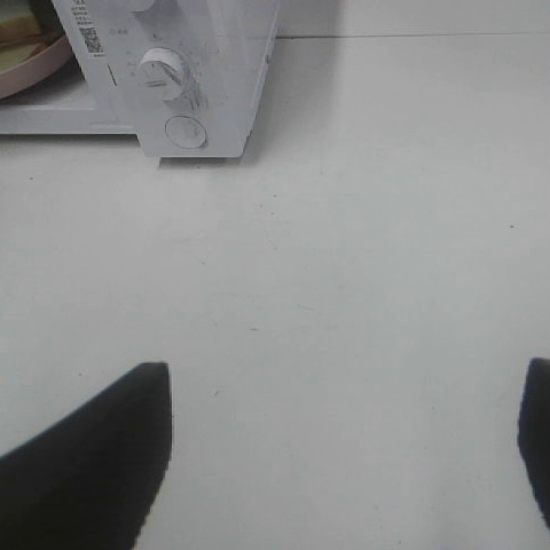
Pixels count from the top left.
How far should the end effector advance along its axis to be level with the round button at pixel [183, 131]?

It's 415 mm.

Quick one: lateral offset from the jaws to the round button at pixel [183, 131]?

Around 134 mm left.

